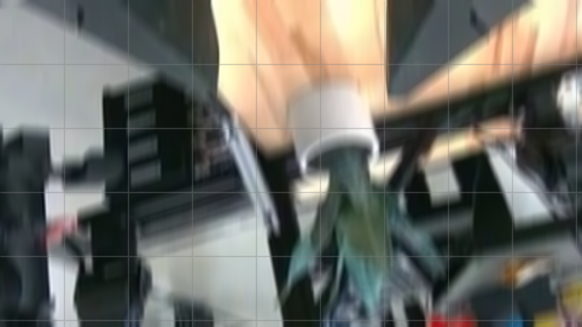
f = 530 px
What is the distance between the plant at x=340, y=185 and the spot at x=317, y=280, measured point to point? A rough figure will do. 6 inches
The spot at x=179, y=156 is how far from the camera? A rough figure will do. 29 inches
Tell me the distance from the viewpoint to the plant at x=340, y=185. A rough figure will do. 21 inches
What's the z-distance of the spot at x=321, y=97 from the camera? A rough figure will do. 23 inches
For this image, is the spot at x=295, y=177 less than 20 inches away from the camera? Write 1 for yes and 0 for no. 0
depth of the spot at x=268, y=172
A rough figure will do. 27 inches
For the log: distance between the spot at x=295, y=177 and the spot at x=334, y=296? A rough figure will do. 7 inches
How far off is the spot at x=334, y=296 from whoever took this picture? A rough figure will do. 23 inches
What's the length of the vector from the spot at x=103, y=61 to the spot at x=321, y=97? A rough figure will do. 47 inches
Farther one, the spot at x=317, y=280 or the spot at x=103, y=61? the spot at x=103, y=61
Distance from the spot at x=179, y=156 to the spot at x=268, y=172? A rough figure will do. 5 inches
